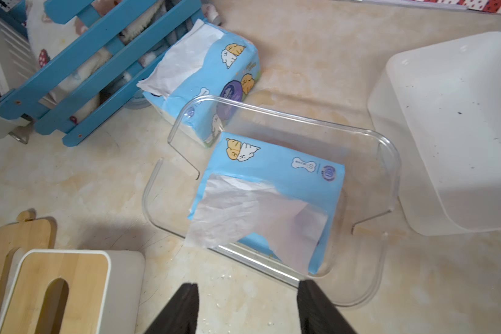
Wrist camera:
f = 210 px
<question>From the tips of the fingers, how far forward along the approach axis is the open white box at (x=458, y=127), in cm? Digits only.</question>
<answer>18.7</answer>
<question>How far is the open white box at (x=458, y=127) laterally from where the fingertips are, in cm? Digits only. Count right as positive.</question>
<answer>25.5</answer>
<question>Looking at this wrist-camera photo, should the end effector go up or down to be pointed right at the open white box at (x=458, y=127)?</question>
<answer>up</answer>
